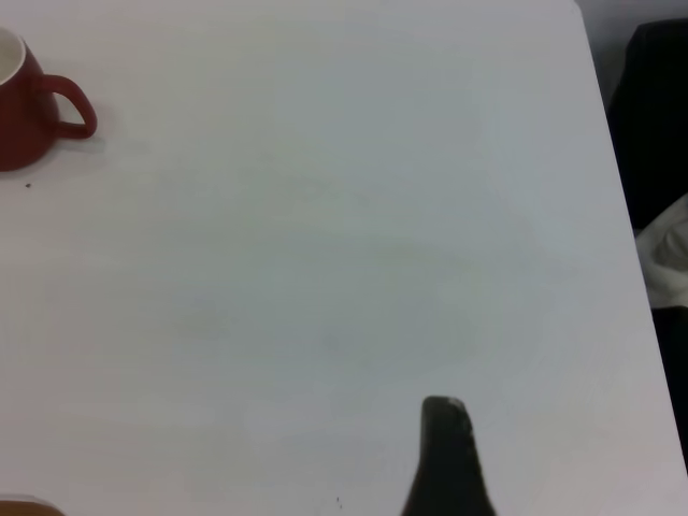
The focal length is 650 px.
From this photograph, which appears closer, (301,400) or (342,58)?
(301,400)

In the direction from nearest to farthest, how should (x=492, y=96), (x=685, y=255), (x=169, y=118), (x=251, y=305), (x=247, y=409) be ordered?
(x=247, y=409), (x=251, y=305), (x=169, y=118), (x=492, y=96), (x=685, y=255)

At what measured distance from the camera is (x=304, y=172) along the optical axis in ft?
1.94

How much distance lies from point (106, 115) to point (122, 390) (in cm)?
26.7

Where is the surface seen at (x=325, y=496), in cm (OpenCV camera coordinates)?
(-0.9, 16.0, 45.2)

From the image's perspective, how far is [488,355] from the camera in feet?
1.70

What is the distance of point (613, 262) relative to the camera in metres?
0.57

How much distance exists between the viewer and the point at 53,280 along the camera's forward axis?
515mm

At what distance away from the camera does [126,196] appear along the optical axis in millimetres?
561

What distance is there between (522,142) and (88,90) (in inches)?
16.29

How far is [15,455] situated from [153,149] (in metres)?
0.28

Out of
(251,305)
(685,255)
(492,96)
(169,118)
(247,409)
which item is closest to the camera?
(247,409)

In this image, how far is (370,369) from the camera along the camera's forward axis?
50.2cm

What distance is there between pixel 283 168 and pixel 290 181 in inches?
0.63

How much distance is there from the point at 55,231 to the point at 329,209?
0.744 ft

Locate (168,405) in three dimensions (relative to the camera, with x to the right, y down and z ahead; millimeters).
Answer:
(-122, 103, 474)

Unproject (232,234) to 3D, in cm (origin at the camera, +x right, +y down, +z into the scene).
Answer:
(-8.9, -2.4, 55.2)

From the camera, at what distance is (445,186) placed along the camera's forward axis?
23.55 inches

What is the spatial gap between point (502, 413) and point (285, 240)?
0.729 ft

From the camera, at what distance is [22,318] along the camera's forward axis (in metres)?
0.50

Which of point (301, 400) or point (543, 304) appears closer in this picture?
point (301, 400)

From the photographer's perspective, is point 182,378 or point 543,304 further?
point 543,304

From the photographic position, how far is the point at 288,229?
1.834 ft
